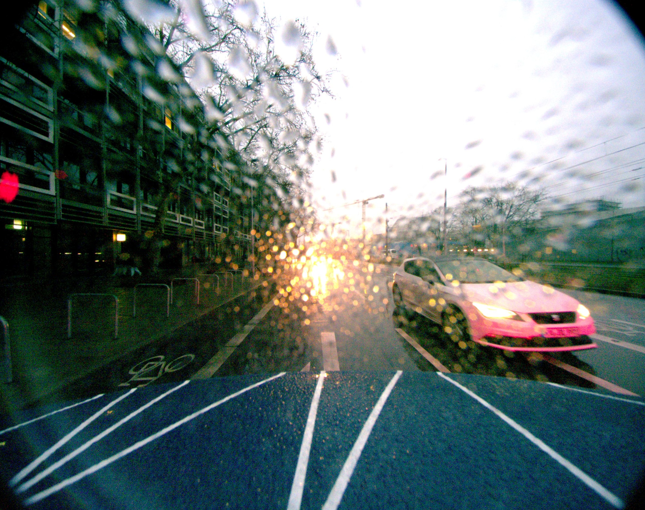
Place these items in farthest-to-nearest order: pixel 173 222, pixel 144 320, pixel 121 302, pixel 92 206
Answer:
pixel 173 222 > pixel 92 206 > pixel 121 302 > pixel 144 320

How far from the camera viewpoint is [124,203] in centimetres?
1631

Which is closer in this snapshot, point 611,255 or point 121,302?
point 121,302

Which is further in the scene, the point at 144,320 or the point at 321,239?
the point at 321,239

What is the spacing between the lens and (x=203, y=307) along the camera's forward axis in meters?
7.61

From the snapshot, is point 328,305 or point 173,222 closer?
point 328,305

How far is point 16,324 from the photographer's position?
5459 millimetres

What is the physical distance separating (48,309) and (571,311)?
41.5 feet

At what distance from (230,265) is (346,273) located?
41.7 ft

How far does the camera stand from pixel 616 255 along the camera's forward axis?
31569 millimetres

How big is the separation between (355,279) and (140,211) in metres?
16.0

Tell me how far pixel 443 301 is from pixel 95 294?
13.0 m

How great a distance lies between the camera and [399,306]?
19.8 feet

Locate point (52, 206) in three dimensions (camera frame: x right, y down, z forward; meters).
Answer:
(-13.06, -2.46, 10.89)

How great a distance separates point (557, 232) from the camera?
39.9m

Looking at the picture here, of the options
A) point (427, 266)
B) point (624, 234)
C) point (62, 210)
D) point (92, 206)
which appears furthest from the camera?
point (624, 234)

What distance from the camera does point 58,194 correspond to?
11.1 meters

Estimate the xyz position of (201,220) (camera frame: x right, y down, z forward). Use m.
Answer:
(-15.93, -4.83, 29.53)

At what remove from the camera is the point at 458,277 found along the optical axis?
5292 mm

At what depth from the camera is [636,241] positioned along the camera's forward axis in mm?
29495

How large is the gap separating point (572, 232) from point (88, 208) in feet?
195

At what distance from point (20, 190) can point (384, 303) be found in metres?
15.7

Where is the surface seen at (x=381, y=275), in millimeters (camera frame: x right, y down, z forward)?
(4131, 1312, 16290)
